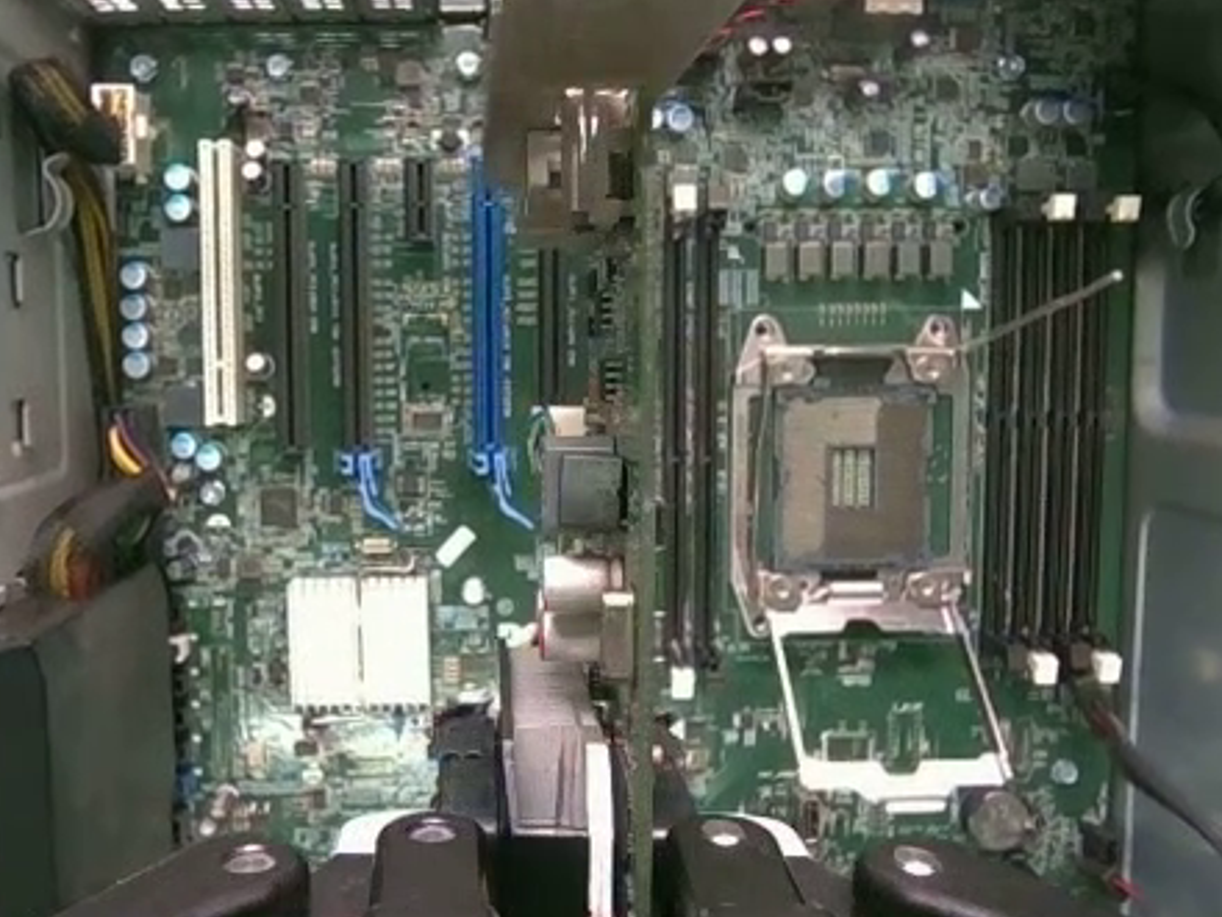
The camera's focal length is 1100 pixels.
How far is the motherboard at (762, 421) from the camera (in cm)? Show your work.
Real size ≈ 30.8 cm
Endpoints: (159, 430), (1122, 416)
Size in pixels = √((1122 - 159)² + (430 - 416)²) = 963 px
Depth = focal length × real size / size in pixels = 1100 × 30.8 / 963 = 35.2 cm
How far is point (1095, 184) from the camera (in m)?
0.343
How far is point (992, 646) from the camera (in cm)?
35.0
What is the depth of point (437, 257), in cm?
34.3
